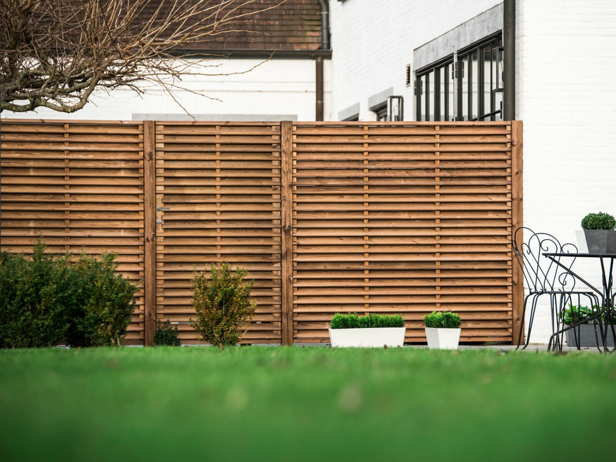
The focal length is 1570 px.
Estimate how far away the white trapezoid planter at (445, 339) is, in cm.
1514.1
